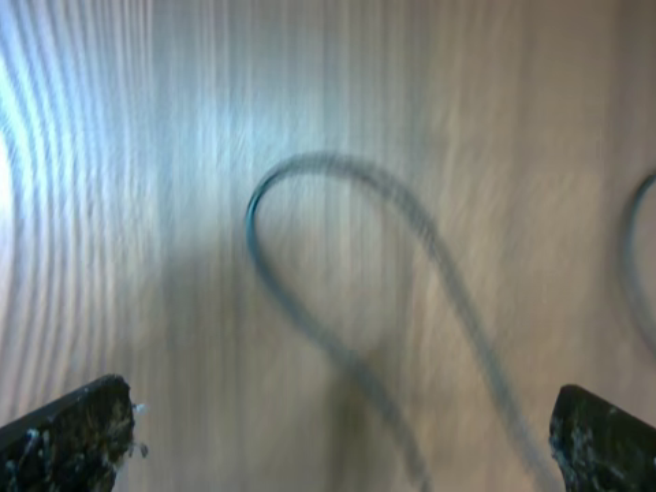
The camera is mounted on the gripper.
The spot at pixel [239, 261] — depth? 19.9 centimeters
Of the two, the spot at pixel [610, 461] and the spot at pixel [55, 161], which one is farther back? the spot at pixel [55, 161]
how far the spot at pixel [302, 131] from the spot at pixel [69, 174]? 9.8 centimeters
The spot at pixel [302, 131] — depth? 19.9 centimeters
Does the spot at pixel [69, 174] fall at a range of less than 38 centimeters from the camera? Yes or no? yes
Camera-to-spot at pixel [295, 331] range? 20.6 centimeters
